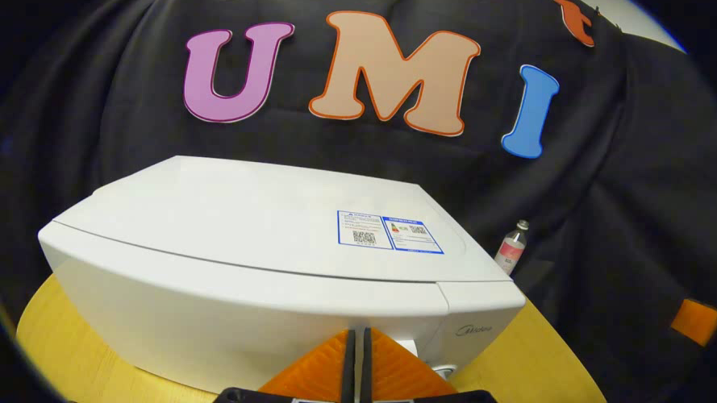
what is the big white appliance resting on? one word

Table

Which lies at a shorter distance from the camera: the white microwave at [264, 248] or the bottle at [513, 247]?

The white microwave

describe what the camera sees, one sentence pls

A white Midea appliance sits on a yellow surface in front of a black curtain with colourful letters on it, with a bottle behind it and the orange gripper fingers at the bottom edge.

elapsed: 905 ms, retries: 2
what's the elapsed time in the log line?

The elapsed time is 905 ms.

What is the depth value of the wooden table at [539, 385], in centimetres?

23.2 cm

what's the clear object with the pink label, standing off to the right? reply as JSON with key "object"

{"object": "bottle"}

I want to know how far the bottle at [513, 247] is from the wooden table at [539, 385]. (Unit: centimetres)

34.2 cm

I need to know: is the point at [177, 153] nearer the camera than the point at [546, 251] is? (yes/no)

Yes

